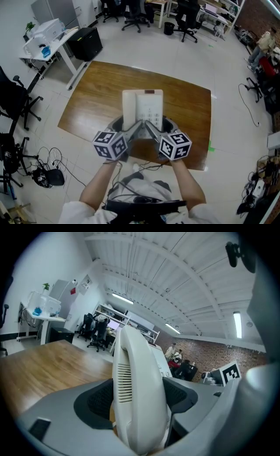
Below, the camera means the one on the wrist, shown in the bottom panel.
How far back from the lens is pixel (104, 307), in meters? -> 3.29
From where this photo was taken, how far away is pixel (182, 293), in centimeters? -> 156
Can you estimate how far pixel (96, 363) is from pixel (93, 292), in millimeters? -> 3281
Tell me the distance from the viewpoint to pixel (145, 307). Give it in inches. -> 144
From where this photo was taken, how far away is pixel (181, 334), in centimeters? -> 416
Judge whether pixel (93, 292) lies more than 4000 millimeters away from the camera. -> No.
